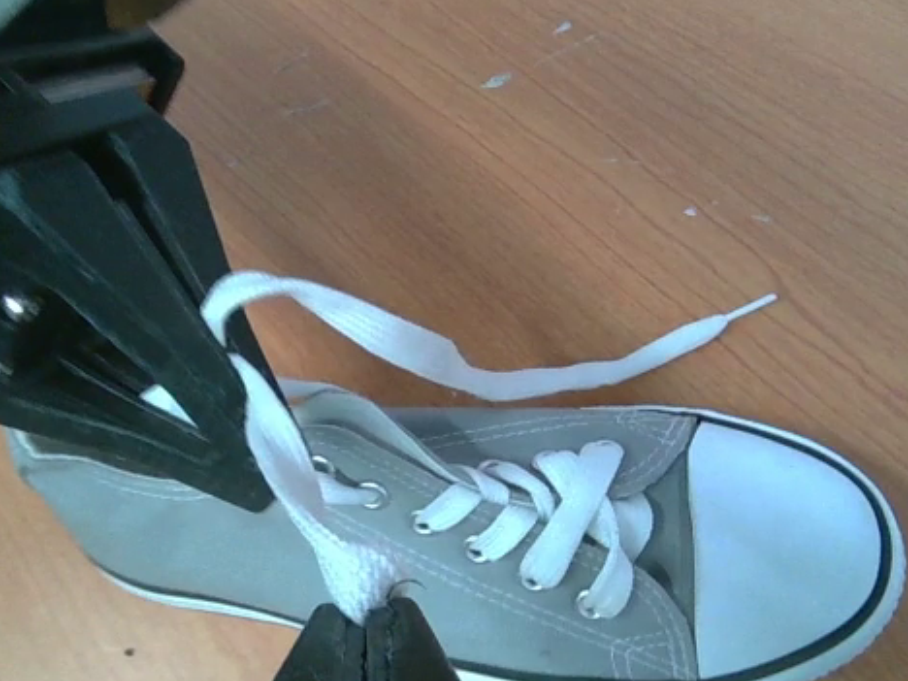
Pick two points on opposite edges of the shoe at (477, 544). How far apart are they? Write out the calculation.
True size: about 23.9 cm
Edges: (40, 493), (898, 594)
Size in the image = sqrt((898 - 40)^2 + (594 - 493)^2) = 864 px
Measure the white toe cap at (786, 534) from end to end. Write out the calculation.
True size: about 5.5 cm
Edges: (783, 443), (791, 653)
Size in the image = sqrt((791 - 783)^2 + (653 - 443)^2) = 210 px
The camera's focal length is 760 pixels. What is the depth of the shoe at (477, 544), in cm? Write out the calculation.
Distance = focal length * true size / size in the image = 760 * 23.9 / 864 = 21.0 cm
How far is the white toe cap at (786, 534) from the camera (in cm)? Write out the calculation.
Distance = focal length * true size / size in the image = 760 * 5.5 / 210 = 19.9 cm
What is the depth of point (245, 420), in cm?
15.2
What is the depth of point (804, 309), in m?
0.262
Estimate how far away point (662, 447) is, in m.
0.212
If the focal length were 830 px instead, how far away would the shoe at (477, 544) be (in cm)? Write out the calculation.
Distance = focal length * true size / size in the image = 830 * 23.9 / 864 = 23.0 cm
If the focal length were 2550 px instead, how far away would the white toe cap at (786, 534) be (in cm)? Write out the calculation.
Distance = focal length * true size / size in the image = 2550 * 5.5 / 210 = 66.8 cm
